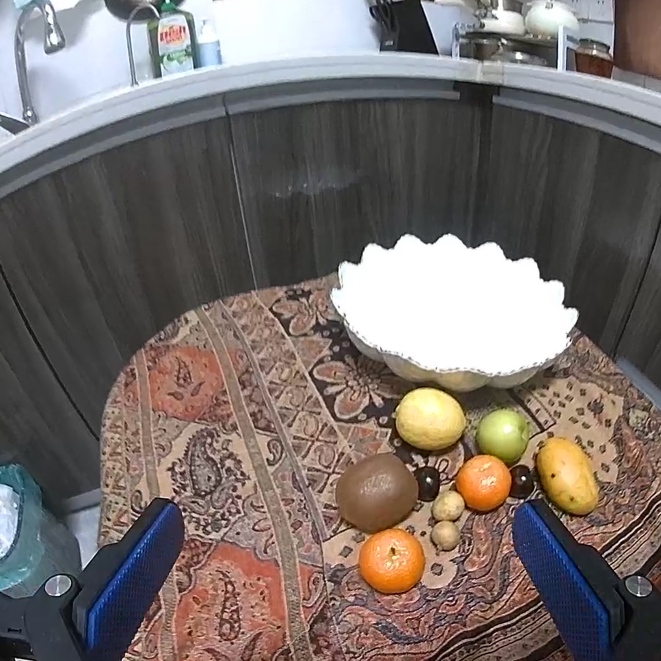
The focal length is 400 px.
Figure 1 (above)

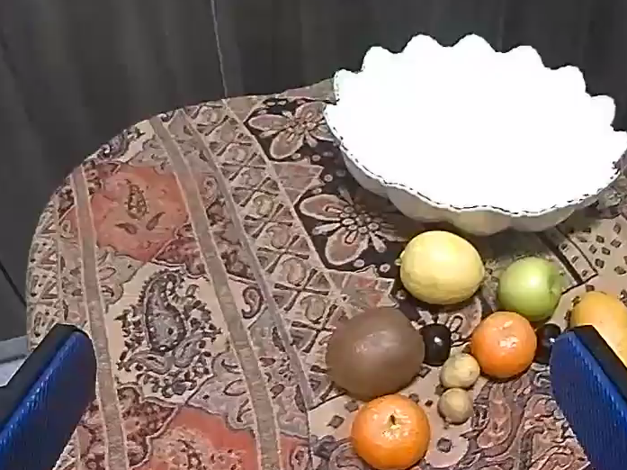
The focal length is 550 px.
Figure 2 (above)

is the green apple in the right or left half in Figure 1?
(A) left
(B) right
B
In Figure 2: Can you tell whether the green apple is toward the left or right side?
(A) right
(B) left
A
